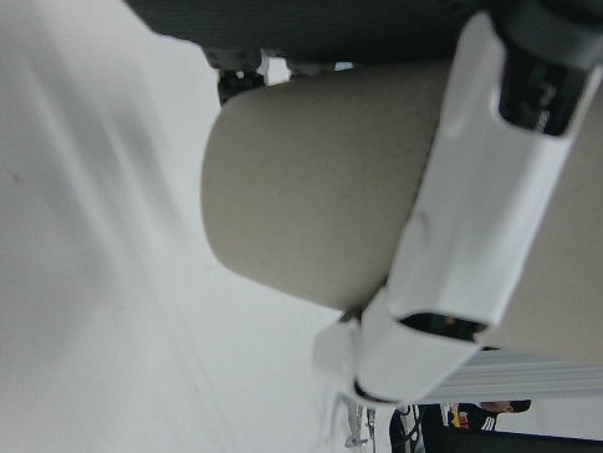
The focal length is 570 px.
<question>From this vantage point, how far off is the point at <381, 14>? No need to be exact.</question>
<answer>The camera is 0.09 meters from the point at <381, 14>.</answer>
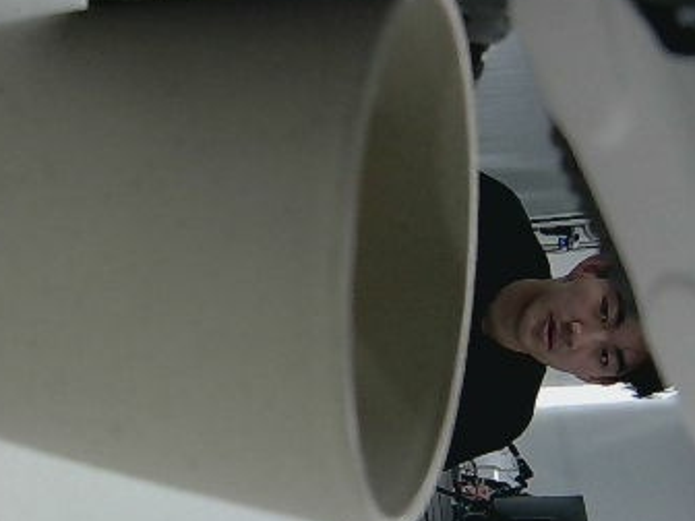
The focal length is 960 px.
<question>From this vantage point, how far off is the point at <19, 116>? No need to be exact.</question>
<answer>The camera is 0.12 meters from the point at <19, 116>.</answer>
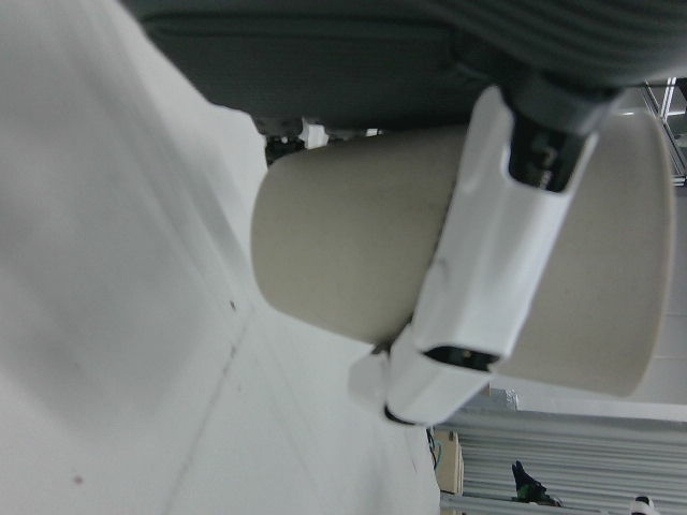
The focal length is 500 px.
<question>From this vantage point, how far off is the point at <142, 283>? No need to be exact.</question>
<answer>The camera is 0.24 meters from the point at <142, 283>.</answer>
